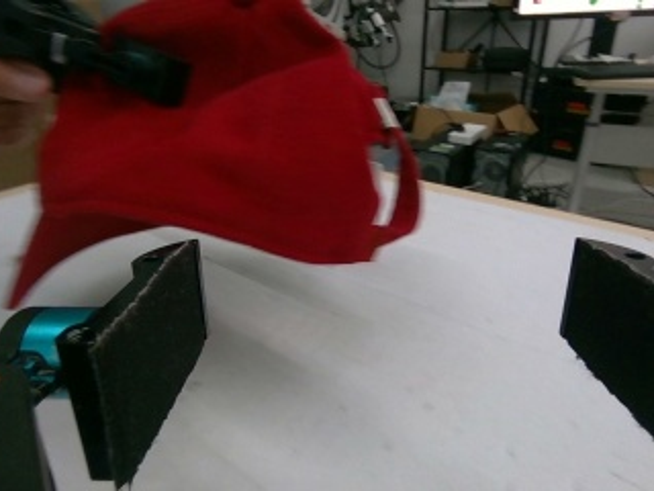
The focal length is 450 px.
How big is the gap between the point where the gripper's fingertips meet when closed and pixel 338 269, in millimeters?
239

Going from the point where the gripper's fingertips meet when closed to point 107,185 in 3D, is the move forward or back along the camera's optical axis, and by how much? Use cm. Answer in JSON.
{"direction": "forward", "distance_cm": 6.8}

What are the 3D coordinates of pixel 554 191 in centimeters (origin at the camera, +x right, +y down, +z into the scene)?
(107.5, -25.6, 206.6)

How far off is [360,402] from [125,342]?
0.603 ft

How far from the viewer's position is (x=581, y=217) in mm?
467

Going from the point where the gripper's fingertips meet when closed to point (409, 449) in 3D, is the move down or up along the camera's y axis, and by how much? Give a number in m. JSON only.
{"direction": "down", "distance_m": 0.089}

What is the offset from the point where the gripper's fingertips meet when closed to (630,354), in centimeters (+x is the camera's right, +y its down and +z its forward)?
(4.4, 1.3, -3.3)

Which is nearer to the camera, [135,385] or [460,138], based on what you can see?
[135,385]

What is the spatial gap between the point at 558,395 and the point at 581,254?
17.1cm

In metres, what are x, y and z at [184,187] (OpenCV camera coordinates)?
(-0.057, -0.024, 0.181)

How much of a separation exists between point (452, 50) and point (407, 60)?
0.301 m

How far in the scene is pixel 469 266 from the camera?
0.347m

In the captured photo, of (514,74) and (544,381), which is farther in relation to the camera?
(514,74)

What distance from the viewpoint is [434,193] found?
1.606 ft

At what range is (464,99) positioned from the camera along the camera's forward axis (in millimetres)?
2470

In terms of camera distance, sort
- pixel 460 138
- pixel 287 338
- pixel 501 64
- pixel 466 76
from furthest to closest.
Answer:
pixel 466 76 > pixel 501 64 > pixel 460 138 > pixel 287 338

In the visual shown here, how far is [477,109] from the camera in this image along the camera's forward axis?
2.589 m

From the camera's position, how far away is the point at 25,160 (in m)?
1.649

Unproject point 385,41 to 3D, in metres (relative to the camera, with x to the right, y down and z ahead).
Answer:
(0.378, -1.318, 2.858)

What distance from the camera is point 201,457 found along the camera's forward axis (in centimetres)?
20.6

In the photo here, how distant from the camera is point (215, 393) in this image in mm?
241

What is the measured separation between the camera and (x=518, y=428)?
213mm

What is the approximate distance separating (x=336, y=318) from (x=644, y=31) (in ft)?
8.670

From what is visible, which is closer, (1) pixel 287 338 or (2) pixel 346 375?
(2) pixel 346 375

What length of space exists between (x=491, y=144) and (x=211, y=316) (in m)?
1.624

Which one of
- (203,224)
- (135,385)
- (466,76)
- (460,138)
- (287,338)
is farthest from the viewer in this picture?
(466,76)

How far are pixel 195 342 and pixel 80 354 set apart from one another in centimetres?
3.5
